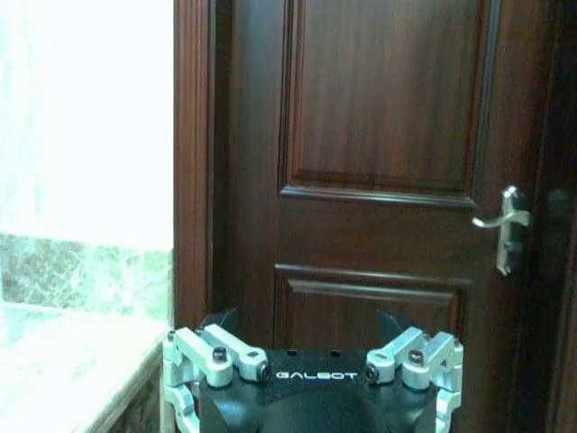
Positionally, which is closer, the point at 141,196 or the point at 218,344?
the point at 218,344

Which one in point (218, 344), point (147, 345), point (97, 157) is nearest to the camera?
point (218, 344)

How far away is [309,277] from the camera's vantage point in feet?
2.07

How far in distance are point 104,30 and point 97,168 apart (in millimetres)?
194

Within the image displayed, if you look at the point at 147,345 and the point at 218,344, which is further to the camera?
the point at 147,345

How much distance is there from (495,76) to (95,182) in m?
0.80

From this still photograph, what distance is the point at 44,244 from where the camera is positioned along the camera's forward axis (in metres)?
0.58

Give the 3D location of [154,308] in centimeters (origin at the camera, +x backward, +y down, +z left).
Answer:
(-57.2, 12.9, 26.8)

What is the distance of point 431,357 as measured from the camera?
0.14 meters

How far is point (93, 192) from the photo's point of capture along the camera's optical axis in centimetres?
57.1

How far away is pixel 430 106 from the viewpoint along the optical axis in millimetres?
579

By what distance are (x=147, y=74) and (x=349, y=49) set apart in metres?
0.39

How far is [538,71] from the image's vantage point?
56.2 cm

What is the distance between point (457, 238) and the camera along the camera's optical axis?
60.9cm

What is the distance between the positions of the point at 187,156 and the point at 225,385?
462 mm

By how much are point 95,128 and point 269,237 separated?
37.2 cm

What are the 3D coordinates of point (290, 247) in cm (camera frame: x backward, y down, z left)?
(-62.0, 4.3, 0.1)

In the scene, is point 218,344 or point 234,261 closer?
point 218,344

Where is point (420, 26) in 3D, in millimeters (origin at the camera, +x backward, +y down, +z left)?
(-577, -288, -256)

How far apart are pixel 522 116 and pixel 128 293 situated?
0.82m

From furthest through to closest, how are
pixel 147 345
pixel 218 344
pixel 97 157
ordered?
pixel 97 157 → pixel 147 345 → pixel 218 344

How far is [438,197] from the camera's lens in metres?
0.60

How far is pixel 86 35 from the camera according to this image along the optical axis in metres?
0.55
